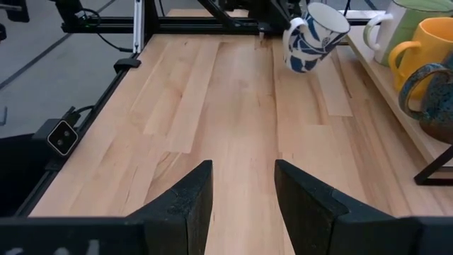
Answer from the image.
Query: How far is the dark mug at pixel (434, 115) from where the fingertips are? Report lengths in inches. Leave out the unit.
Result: 12.5
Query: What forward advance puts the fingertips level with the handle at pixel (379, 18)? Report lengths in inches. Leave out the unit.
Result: 13.3
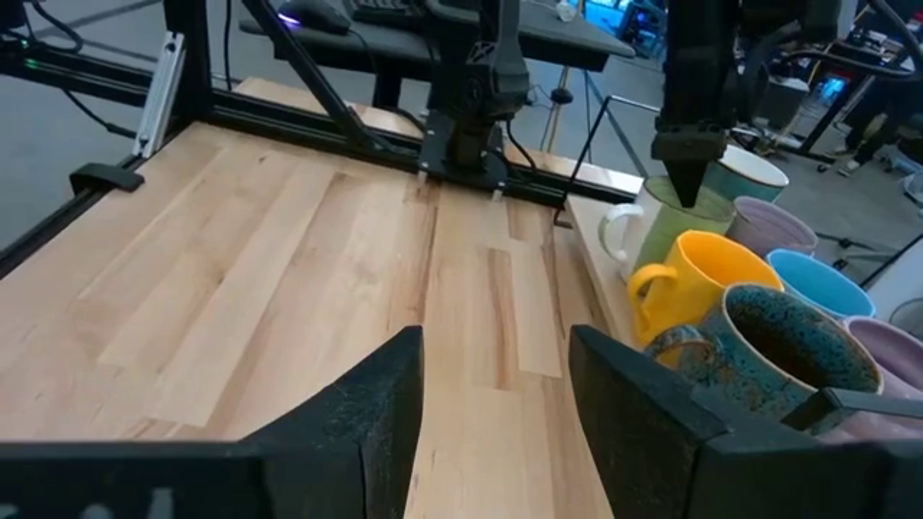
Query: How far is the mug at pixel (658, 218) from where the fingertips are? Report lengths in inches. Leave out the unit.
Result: 14.6
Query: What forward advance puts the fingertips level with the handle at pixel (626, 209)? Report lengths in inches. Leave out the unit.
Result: 13.6
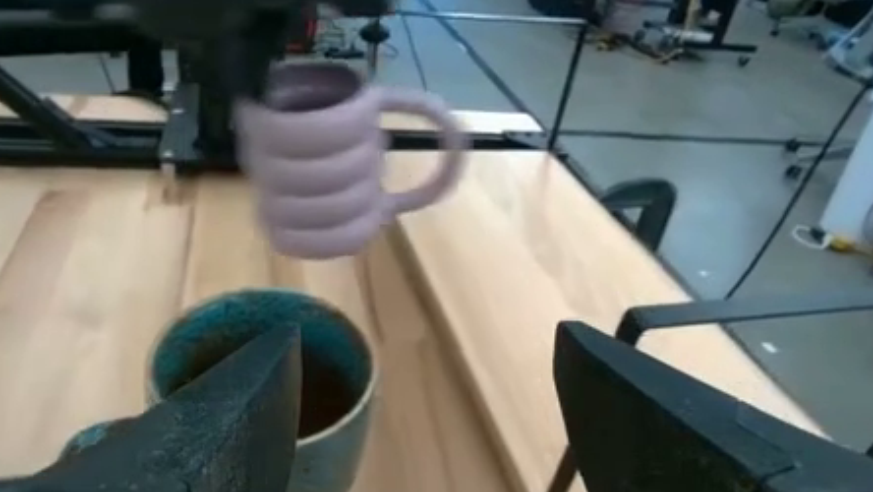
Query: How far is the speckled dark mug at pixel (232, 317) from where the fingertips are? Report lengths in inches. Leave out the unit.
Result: 8.9
